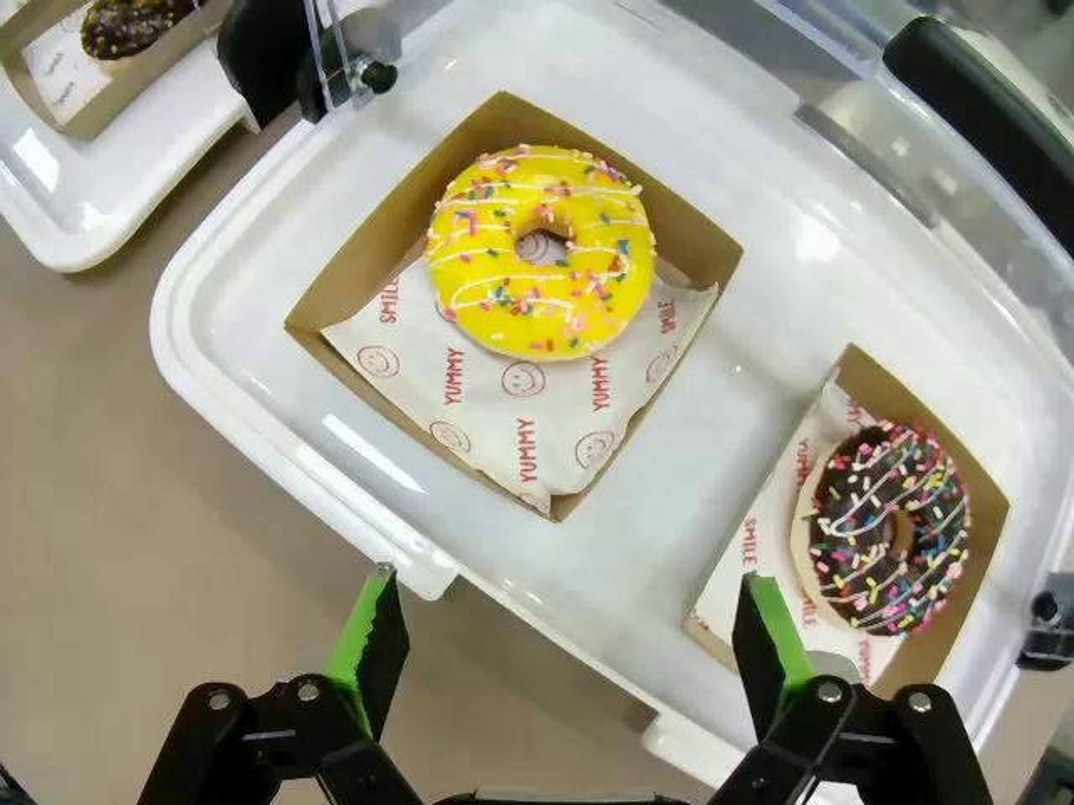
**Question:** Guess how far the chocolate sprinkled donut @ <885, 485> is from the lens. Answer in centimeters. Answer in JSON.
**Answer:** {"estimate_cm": 22.3}

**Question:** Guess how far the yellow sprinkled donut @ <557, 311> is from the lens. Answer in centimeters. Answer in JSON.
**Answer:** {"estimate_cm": 22.4}

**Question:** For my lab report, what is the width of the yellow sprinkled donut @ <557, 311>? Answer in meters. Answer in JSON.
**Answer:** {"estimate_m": 0.091}

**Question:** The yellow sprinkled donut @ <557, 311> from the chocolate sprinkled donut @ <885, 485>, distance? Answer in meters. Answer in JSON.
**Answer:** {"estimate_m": 0.151}

